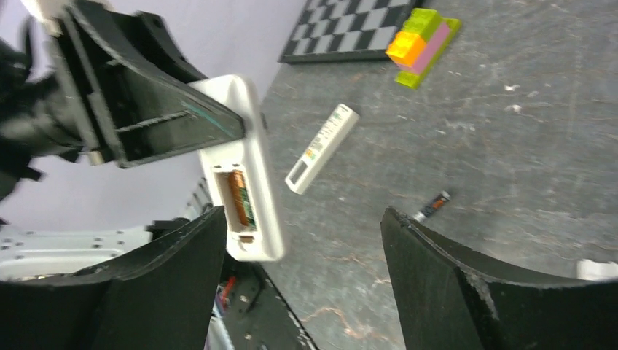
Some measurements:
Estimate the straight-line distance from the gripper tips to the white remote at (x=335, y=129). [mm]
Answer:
Around 319 millimetres
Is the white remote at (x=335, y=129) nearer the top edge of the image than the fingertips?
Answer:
Yes
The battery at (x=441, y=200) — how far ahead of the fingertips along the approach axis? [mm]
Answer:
Around 100 millimetres
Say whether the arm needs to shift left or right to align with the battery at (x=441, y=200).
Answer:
Right
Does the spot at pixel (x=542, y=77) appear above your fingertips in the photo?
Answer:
Yes
